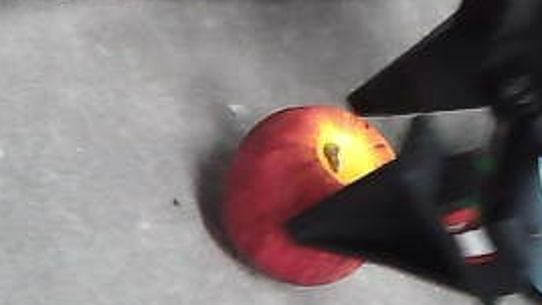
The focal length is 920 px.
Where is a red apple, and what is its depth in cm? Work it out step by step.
Pixel: (304, 152)
Edges: (276, 276), (328, 108)
Apparent span = √((328 − 276)² + (276 − 108)²) = 176 px
Physical span ≈ 7.3 cm
Depth = focal length × physical span ÷ apparent span = 920 × 7.3 ÷ 176 = 38.2 cm
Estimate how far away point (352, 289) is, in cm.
42.5
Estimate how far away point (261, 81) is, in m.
0.47
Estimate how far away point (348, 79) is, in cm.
49.5
